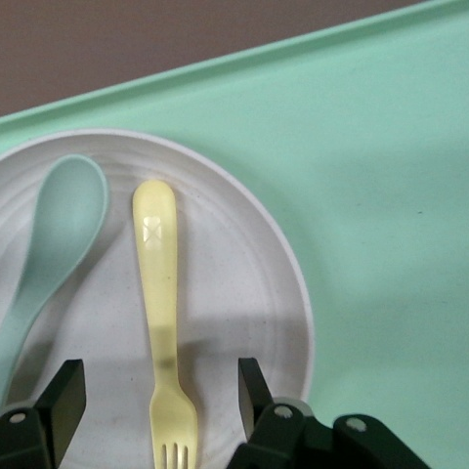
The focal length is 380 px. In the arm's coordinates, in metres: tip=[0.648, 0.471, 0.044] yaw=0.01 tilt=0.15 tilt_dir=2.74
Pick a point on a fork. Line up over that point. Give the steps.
Fork: at (171, 409)
Spot straight below the gripper: (169, 356)
Offset right in the image ≈ 0.001 m
Offset up in the image ≈ -0.027 m
Image right, in the arm's axes = (cos(yaw), sin(yaw)) = (cos(0.01), sin(0.01)) = (1.000, 0.010)
Image up, in the arm's axes = (-sin(yaw), cos(yaw)) = (-0.010, 1.000)
Move = offset right * image right + offset up * image up = 0.001 * (1.000, 0.010) + (-0.027) * (-0.010, 1.000) = (0.001, -0.027) m
Goal = tip + move = (0.648, 0.471) + (0.001, -0.027) = (0.649, 0.444) m
Distance to move = sqrt(0.001^2 + (-0.027)^2) = 0.027 m
Lined up already (within 0.02 m)? 0.027 >= 0.02, so no
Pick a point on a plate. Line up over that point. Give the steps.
Plate: at (243, 303)
Spot straight below the gripper: (169, 356)
Offset right in the image ≈ 0.036 m
Offset up in the image ≈ 0.023 m
Image right, in the arm's axes = (cos(yaw), sin(yaw)) = (cos(0.01), sin(0.01)) = (1.000, 0.010)
Image up, in the arm's axes = (-sin(yaw), cos(yaw)) = (-0.010, 1.000)
Move = offset right * image right + offset up * image up = 0.036 * (1.000, 0.010) + 0.023 * (-0.010, 1.000) = (0.036, 0.023) m
Goal = tip + move = (0.648, 0.471) + (0.036, 0.023) = (0.684, 0.494) m
Distance to move = sqrt(0.036^2 + 0.023^2) = 0.043 m
Lined up already (within 0.02 m)? 0.043 >= 0.02, so no
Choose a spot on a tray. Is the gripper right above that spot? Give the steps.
Tray: at (356, 127)
Spot straight below the gripper: (169, 356)
Offset right in the image ≈ 0.092 m
Offset up in the image ≈ 0.111 m
Image right, in the arm's axes = (cos(yaw), sin(yaw)) = (cos(0.01), sin(0.01)) = (1.000, 0.010)
Image up, in the arm's axes = (-sin(yaw), cos(yaw)) = (-0.010, 1.000)
Move = offset right * image right + offset up * image up = 0.092 * (1.000, 0.010) + 0.111 * (-0.010, 1.000) = (0.091, 0.112) m
Goal = tip + move = (0.648, 0.471) + (0.091, 0.112) = (0.739, 0.583) m
Distance to move = sqrt(0.091^2 + 0.112^2) = 0.144 m
Lined up (within 0.02 m)? 0.144 >= 0.02, so no
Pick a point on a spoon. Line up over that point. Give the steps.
Spoon: at (73, 194)
Spot straight below the gripper: (169, 356)
Offset right in the image ≈ -0.046 m
Offset up in the image ≈ 0.079 m
Image right, in the arm's axes = (cos(yaw), sin(yaw)) = (cos(0.01), sin(0.01)) = (1.000, 0.010)
Image up, in the arm's axes = (-sin(yaw), cos(yaw)) = (-0.010, 1.000)
Move = offset right * image right + offset up * image up = -0.046 * (1.000, 0.010) + 0.079 * (-0.010, 1.000) = (-0.047, 0.079) m
Goal = tip + move = (0.648, 0.471) + (-0.047, 0.079) = (0.601, 0.550) m
Distance to move = sqrt((-0.047)^2 + 0.079^2) = 0.092 m
Lined up already (within 0.02 m)? 0.092 >= 0.02, so no
